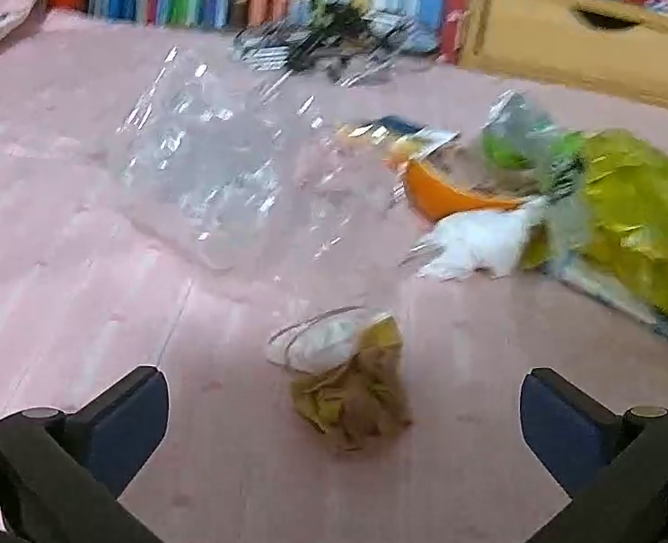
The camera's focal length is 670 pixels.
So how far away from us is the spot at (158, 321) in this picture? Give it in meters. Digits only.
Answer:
0.248
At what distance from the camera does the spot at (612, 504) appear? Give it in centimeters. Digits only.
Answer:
7.4
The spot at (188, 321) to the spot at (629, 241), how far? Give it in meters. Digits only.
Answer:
0.188
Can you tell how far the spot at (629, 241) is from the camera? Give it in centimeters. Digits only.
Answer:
27.3
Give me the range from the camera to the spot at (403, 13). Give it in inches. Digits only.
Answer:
24.1
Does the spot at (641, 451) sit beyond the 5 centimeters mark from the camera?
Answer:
yes
